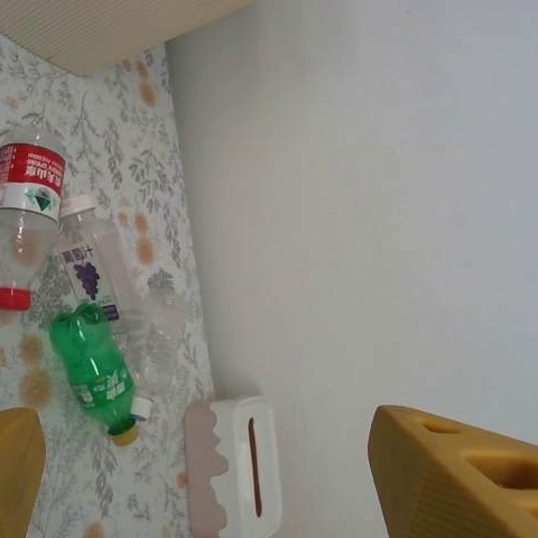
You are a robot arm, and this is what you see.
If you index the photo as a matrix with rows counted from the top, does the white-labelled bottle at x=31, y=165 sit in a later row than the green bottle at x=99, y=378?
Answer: no
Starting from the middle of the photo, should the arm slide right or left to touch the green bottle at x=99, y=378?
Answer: left
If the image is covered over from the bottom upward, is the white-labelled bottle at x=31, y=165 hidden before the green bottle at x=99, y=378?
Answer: no
